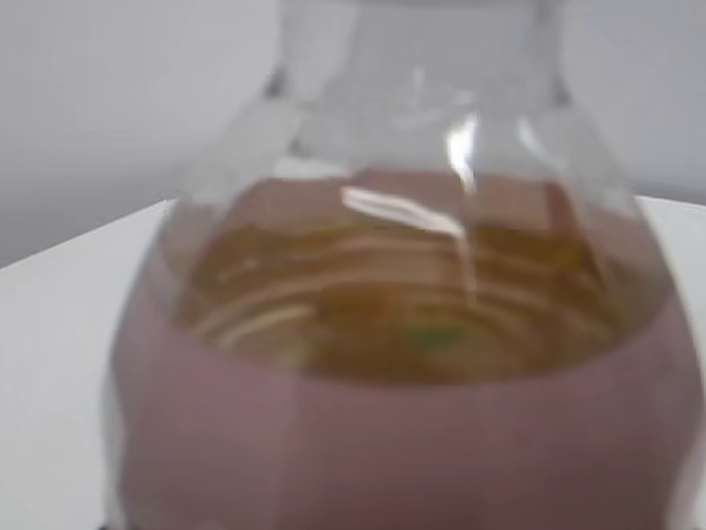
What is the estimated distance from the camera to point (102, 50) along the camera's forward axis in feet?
1.88

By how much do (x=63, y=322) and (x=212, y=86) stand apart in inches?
12.04

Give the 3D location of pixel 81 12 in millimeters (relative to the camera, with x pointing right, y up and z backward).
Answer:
(-184, 171, -552)

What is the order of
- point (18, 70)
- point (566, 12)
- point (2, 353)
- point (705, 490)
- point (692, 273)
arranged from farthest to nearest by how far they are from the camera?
point (566, 12), point (18, 70), point (692, 273), point (2, 353), point (705, 490)

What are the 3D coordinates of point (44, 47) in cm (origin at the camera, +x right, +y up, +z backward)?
(-20.4, 14.3, -53.8)

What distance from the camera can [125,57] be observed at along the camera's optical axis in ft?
1.93

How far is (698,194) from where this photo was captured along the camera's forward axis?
0.61m

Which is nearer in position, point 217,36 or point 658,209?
point 658,209

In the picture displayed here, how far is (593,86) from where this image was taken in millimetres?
622

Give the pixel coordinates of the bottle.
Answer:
[414,454]

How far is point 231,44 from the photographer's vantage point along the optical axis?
2.132 feet

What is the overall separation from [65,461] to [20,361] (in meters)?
0.09

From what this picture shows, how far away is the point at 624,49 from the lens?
0.60 meters

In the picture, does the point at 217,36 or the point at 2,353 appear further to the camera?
the point at 217,36

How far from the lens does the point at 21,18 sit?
52.0 cm

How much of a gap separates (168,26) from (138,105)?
2.48 inches

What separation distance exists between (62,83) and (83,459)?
0.34 meters

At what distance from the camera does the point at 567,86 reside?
2.059 feet
